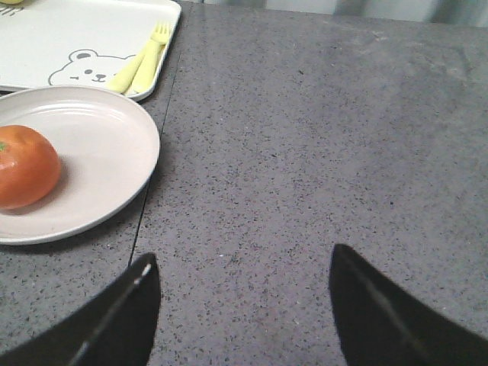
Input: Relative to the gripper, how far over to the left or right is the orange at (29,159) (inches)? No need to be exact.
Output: Just about 7 inches to the left.
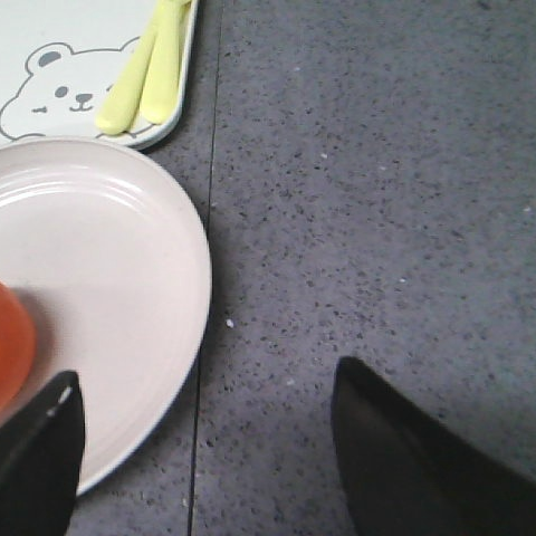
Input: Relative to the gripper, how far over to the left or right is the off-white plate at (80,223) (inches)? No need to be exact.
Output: Just about 3 inches to the left.
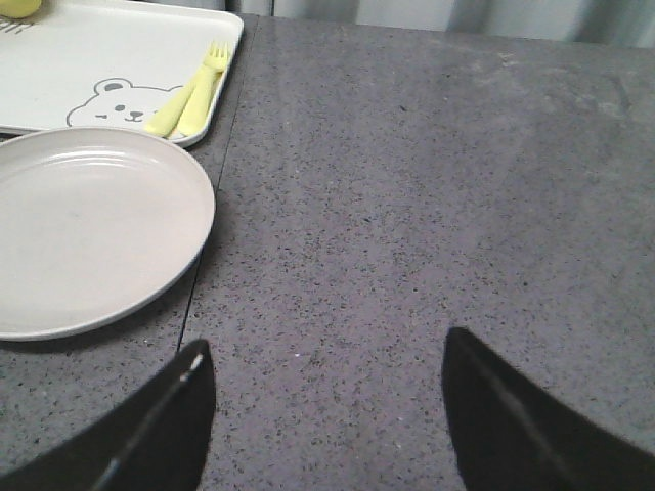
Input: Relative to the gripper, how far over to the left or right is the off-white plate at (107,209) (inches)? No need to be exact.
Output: Just about 7 inches to the left.
